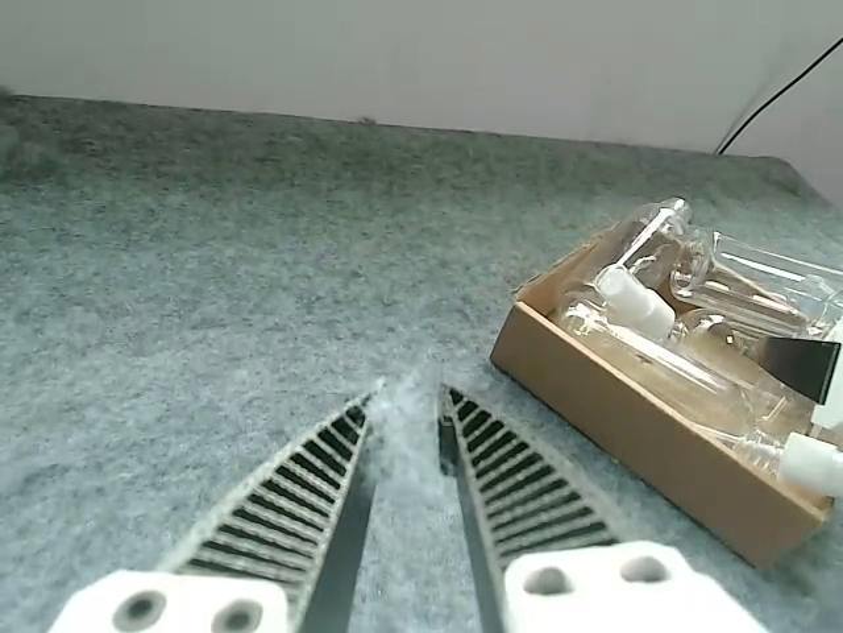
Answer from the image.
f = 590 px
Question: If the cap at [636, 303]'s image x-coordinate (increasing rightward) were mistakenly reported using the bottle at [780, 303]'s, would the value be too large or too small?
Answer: Too large.

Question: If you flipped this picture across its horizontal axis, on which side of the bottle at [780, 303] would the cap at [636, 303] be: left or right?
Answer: Left.

